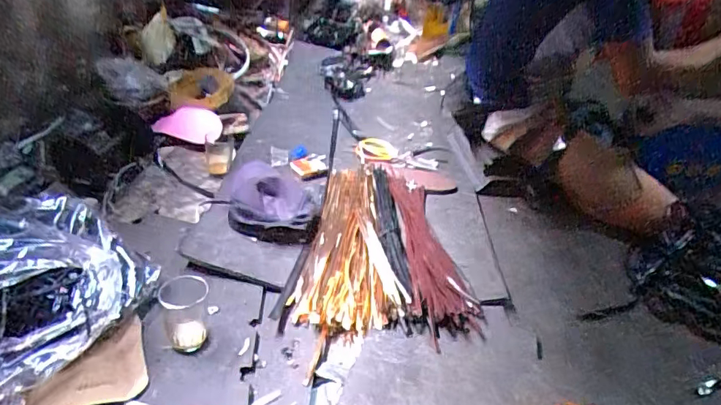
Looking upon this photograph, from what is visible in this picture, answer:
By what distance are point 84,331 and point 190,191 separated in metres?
0.48

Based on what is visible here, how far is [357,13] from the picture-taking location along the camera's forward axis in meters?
2.36

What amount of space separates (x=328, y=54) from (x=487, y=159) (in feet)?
2.44

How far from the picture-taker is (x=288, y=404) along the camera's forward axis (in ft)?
2.10

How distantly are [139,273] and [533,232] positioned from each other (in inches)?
30.87

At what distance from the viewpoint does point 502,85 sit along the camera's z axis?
109.2 centimetres

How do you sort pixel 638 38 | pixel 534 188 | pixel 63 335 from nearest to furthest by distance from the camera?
pixel 63 335 → pixel 638 38 → pixel 534 188

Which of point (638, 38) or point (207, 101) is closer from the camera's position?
point (638, 38)

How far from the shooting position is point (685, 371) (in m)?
0.74

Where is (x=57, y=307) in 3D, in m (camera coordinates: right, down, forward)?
(-0.436, 0.151, 0.681)

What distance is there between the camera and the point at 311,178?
116.5cm

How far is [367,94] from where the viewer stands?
1.56m

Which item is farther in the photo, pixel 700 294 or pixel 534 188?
pixel 534 188

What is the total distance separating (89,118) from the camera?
1.19 meters

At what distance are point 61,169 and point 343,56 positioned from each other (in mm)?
961

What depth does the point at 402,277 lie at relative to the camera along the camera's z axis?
856mm

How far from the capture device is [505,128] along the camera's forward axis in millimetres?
1104

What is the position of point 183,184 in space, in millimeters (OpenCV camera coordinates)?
(-399, -40, 1066)

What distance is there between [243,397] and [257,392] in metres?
0.02

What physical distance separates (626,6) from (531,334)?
2.190 feet

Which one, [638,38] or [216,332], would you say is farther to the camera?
[638,38]

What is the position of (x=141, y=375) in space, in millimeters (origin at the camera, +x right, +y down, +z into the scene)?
(-298, 235, 644)

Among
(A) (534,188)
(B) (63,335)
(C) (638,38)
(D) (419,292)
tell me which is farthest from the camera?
(A) (534,188)
